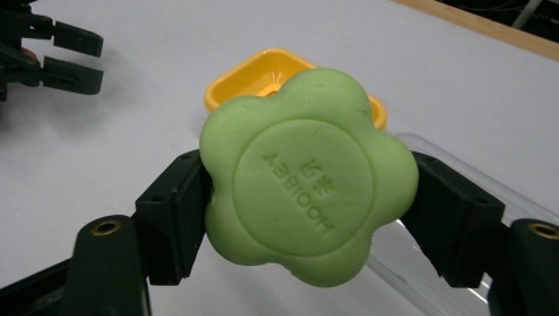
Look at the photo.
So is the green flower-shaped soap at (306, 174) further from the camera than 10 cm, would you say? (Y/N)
N
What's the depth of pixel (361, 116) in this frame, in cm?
About 7.5 cm from the camera.
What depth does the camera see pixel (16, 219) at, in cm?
Around 20.6 cm.
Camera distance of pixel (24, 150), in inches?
I'd say 9.5 in.
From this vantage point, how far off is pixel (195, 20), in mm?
Pixel (195, 20) sits about 354 mm away.
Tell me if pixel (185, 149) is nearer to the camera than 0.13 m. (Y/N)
N
